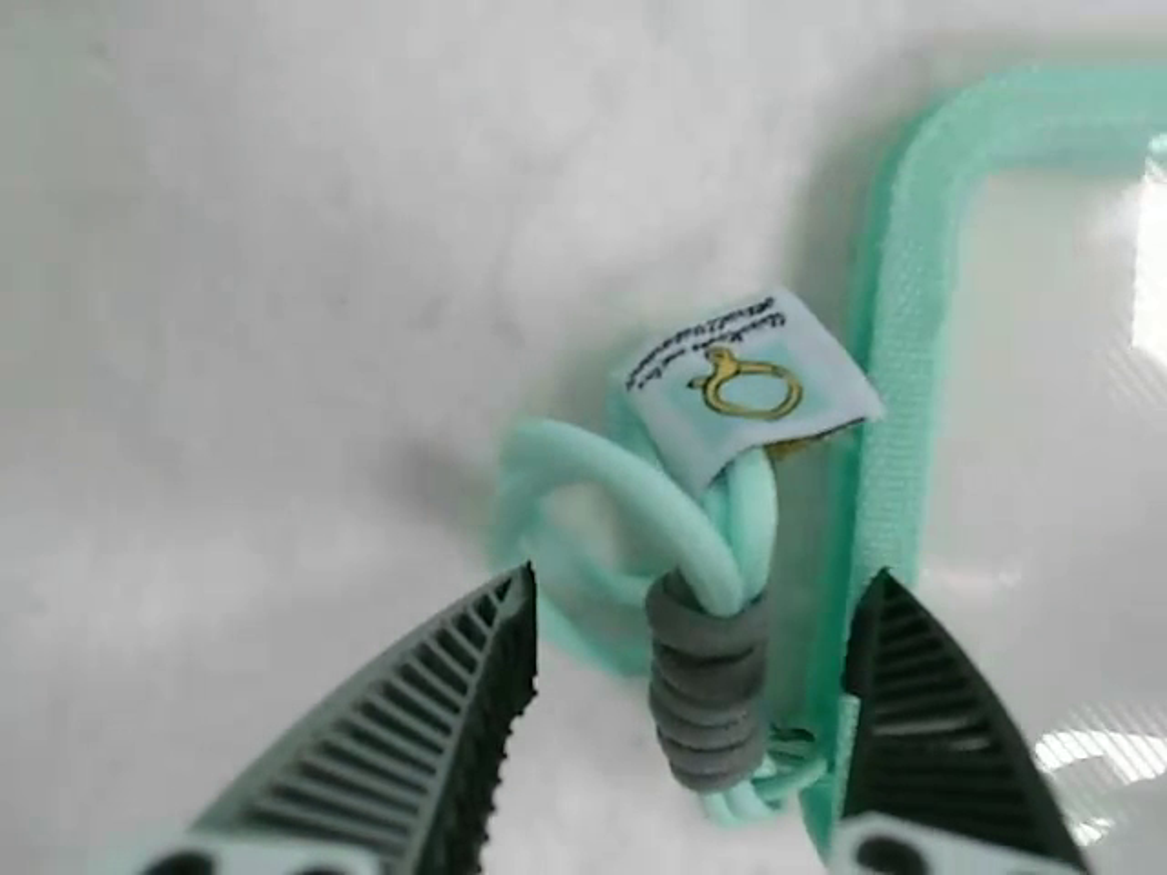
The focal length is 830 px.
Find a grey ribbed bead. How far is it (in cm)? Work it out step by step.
Position in the image: (710, 684)
Edges: (650, 684), (764, 684)
Size in pixels = 764 − 650 = 114 px
Real size ≈ 1.4 cm
Depth = focal length × real size / size in pixels = 830 × 1.4 / 114 = 10.2 cm
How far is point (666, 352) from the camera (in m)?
0.108
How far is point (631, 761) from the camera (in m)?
0.142
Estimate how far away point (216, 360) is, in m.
0.119
